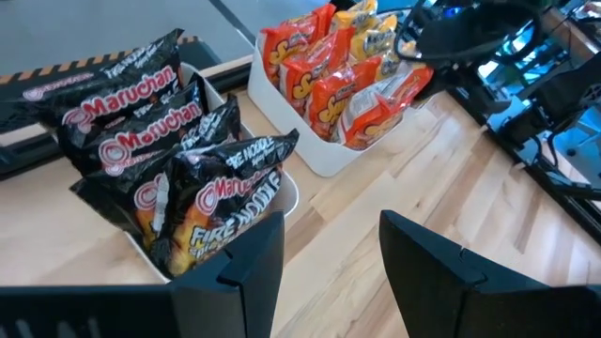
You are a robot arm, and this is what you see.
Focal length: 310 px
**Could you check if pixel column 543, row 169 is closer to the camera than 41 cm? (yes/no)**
no

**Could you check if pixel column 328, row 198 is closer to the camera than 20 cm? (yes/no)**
no

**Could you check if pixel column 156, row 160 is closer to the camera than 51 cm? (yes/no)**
yes

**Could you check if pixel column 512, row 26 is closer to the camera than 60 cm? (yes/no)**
yes

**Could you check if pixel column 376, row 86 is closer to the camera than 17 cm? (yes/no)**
no

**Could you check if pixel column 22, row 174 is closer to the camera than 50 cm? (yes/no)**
yes

